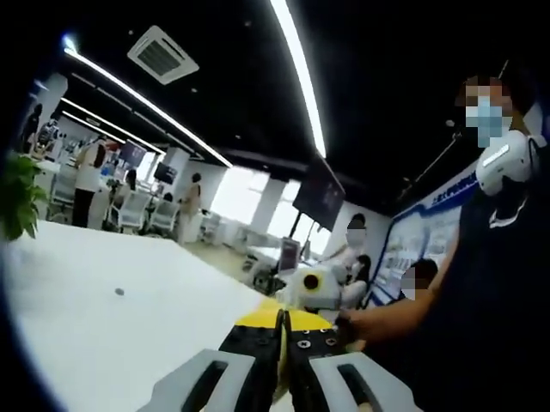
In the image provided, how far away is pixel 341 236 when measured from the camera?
14.914 ft

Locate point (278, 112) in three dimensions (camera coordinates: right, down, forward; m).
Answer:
(-0.105, -1.830, 2.574)

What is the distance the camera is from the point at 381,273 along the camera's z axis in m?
3.359

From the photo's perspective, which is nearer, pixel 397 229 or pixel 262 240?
pixel 397 229

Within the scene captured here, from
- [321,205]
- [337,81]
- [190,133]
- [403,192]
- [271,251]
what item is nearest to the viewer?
[321,205]

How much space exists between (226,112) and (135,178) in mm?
2067

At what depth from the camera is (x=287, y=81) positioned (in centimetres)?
182.0

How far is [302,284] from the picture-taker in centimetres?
24.1

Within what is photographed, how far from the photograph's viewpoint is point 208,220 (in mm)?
4540

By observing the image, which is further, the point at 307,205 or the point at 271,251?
the point at 271,251

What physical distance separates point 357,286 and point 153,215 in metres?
3.336

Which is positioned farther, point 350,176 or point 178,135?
point 178,135

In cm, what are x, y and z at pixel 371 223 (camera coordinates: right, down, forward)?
(226.4, -0.7, 435.5)

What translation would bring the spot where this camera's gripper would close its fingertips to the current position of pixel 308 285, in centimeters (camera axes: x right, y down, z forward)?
(3.5, 3.4, 11.4)

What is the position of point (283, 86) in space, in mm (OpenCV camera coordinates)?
(-17, -1863, 1946)

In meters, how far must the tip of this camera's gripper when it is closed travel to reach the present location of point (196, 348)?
0.432

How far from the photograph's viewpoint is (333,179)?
47.18 inches

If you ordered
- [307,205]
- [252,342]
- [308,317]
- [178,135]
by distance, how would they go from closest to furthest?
[252,342]
[308,317]
[307,205]
[178,135]

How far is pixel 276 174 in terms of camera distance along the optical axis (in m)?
5.369

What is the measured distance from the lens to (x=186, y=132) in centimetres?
353.4

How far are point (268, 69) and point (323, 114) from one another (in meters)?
1.022

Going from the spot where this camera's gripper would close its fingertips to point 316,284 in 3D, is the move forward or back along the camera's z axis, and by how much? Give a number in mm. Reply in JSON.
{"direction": "forward", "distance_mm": 111}

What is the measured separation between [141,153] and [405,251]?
5.041 meters

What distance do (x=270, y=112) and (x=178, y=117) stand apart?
2.480 m

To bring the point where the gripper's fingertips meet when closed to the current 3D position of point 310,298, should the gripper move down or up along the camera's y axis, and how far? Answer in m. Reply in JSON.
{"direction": "down", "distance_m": 0.052}

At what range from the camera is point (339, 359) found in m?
0.049

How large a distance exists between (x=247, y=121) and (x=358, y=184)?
9.194 feet
